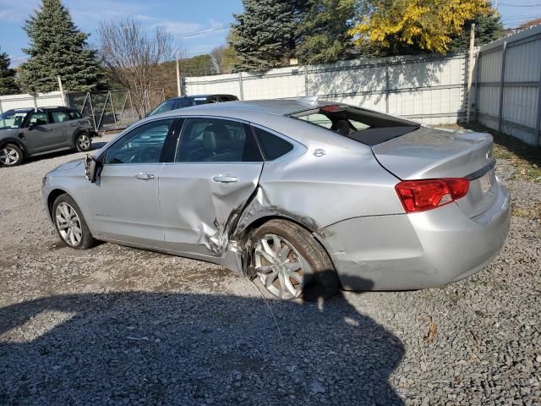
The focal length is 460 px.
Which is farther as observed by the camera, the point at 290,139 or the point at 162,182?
the point at 162,182

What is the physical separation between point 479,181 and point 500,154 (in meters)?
6.54

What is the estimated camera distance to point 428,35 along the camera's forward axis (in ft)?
48.3

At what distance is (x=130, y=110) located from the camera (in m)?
25.4

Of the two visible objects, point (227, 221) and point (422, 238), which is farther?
point (227, 221)

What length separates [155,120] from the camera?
14.2ft

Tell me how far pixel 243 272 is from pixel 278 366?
1.09 m

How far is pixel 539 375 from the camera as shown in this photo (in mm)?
2504

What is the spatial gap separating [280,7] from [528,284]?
881 inches

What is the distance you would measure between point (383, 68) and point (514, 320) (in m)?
15.5

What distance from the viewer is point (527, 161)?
800 centimetres

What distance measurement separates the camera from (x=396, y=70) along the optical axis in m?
17.1

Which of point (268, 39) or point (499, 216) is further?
point (268, 39)

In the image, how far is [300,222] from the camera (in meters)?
3.26

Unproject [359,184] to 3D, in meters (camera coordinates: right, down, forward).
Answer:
(0.58, -0.12, 2.99)

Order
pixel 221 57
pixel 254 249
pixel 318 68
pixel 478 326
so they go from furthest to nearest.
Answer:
pixel 221 57 → pixel 318 68 → pixel 254 249 → pixel 478 326

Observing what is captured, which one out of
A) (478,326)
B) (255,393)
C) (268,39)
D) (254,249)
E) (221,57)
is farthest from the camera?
(221,57)

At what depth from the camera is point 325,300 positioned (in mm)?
3486

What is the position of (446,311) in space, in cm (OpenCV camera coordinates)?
(125, 77, 325)

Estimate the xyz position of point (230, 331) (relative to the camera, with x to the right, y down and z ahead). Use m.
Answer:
(-0.28, 0.90, 3.21)

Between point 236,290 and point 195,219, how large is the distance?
0.69 metres

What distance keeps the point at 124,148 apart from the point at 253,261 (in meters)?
1.88

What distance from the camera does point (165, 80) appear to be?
1217 inches
